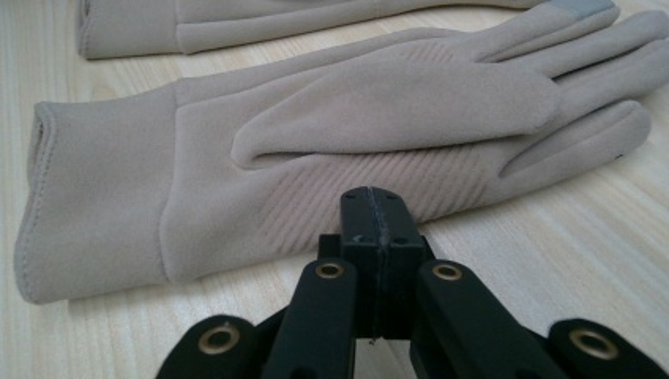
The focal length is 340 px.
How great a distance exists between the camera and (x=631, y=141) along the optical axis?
11.1 cm

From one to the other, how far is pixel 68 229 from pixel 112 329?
0.037 m

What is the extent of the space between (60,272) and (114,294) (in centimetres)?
1.5

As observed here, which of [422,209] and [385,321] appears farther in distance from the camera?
[422,209]

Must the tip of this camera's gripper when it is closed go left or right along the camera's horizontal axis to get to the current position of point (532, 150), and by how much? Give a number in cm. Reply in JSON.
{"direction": "right", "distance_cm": 5.7}

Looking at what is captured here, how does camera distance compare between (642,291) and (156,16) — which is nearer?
(642,291)

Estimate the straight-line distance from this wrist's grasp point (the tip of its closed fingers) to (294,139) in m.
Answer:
0.032

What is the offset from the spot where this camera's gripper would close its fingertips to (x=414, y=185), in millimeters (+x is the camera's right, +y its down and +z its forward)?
(16, -8, -7)

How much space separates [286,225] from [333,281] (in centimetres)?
4.2

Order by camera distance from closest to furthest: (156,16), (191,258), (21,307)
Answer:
(191,258)
(21,307)
(156,16)

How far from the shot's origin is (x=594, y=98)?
11.8cm

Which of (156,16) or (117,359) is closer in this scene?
(117,359)

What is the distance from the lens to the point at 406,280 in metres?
0.074

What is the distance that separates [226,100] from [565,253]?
0.139m

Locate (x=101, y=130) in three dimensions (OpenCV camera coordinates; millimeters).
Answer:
(-87, -22, 127)

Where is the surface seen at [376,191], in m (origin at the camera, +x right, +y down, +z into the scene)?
(0.012, 0.001, 0.099)

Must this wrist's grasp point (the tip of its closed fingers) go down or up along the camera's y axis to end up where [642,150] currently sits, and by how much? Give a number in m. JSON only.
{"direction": "up", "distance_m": 0.019}

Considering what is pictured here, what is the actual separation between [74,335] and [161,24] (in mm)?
158

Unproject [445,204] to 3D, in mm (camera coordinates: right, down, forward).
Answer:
(35, 5, 106)

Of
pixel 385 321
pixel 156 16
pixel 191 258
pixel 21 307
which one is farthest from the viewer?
pixel 156 16

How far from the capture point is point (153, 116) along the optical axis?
14.0 centimetres

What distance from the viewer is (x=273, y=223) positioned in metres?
0.102

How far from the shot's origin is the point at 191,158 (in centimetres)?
12.2

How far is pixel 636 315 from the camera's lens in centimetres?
9.9

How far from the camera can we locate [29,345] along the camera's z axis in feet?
0.365

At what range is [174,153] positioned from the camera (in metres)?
0.125

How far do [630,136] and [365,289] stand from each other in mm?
105
